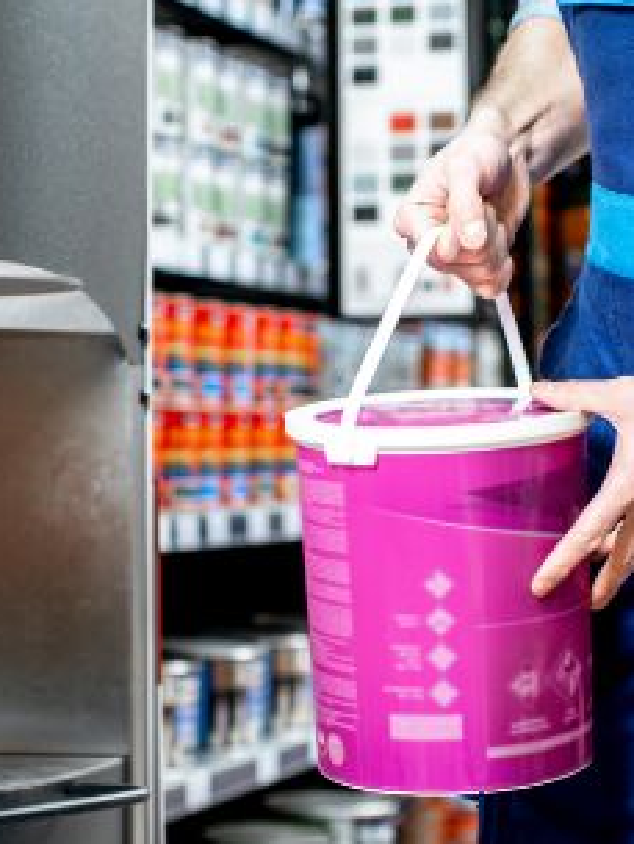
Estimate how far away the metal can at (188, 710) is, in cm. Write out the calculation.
Endpoints: (182, 656), (181, 764)
Physical size ≈ 16.0 cm
Apparent size = √((182 - 181)² + (764 - 656)²) = 108 px
Focal length ≈ 2230 px
Depth = focal length · physical size / apparent size = 2230 · 16.0 / 108 = 330.4 cm
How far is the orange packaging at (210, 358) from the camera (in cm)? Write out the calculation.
Endpoints: (211, 300), (209, 402)
Physical size ≈ 15.2 cm
Apparent size = √((211 - 209)² + (402 - 300)²) = 102 px
Depth = focal length · physical size / apparent size = 2230 · 15.2 / 102 = 332.3 cm
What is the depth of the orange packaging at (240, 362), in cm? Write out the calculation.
Endpoints: (240, 306), (240, 407)
Physical size ≈ 15.6 cm
Apparent size = 407 - 306 = 101 px
Depth = focal length · physical size / apparent size = 2230 · 15.6 / 101 = 344.4 cm
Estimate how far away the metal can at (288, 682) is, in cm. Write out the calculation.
Endpoints: (289, 630), (294, 731)
Physical size ≈ 16.5 cm
Apparent size = √((294 - 289)² + (731 - 630)²) = 101 px
Depth = focal length · physical size / apparent size = 2230 · 16.5 / 101 = 364.3 cm
